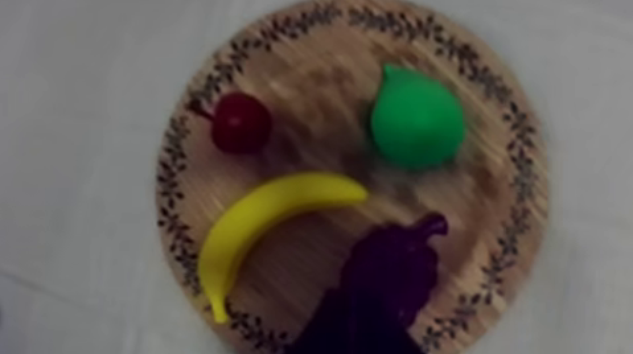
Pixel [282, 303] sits 37.9 centimeters from the camera.
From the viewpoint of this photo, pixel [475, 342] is 34.1 centimeters away.
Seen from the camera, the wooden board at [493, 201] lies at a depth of 35.3 centimeters.
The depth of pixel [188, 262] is 39.1 centimeters.
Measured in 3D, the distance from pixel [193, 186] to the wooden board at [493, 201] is 23.0 centimeters.
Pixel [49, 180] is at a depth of 43.7 centimeters.
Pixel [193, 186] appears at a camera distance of 40.2 centimeters.
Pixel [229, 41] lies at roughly 41.4 centimeters from the camera.
